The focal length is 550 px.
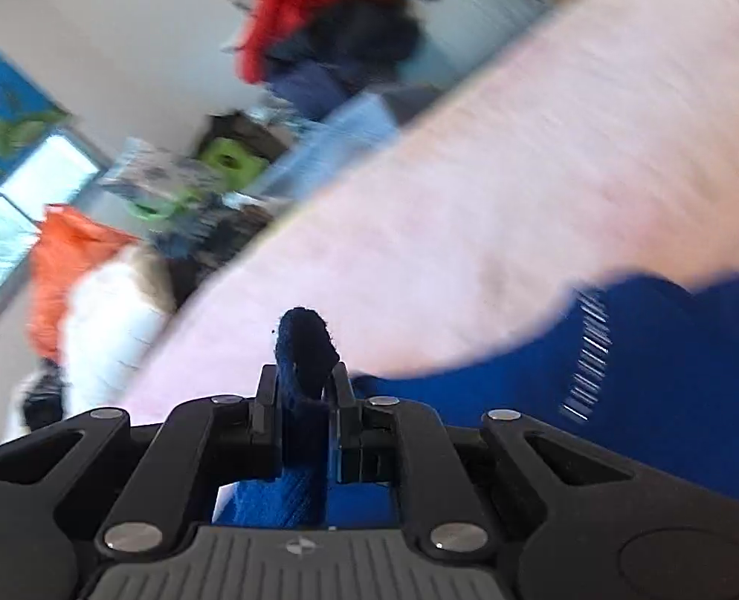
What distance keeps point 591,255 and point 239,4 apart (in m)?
2.103

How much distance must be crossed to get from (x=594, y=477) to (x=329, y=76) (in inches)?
66.94

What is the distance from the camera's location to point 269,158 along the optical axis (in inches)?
100.09

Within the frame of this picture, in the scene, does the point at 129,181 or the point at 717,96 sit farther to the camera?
the point at 129,181

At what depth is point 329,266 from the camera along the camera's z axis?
590 millimetres

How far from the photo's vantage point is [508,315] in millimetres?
335

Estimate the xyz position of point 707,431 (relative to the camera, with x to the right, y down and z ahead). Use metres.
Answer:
(0.134, 0.054, 0.184)

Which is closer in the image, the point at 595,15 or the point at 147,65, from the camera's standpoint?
the point at 595,15

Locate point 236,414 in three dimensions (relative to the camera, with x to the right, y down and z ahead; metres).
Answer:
(-0.024, 0.021, 0.098)

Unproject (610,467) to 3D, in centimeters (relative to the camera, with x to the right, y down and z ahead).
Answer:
(3.7, 2.6, 7.6)

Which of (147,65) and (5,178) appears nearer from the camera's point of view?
(5,178)

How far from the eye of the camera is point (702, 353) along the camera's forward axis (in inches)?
8.00

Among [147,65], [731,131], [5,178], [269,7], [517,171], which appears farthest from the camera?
[147,65]

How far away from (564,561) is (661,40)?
17.02 inches

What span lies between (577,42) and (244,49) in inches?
63.62

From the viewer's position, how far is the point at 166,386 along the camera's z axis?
736 mm

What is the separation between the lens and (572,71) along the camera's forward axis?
17.42 inches

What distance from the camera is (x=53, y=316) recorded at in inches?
42.71

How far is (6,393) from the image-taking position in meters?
1.891

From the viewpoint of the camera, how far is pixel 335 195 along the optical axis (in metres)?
0.726

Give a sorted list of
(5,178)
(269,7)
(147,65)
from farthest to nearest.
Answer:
1. (147,65)
2. (5,178)
3. (269,7)

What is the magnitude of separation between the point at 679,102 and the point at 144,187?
7.498ft

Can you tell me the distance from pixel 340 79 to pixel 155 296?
40.35 inches
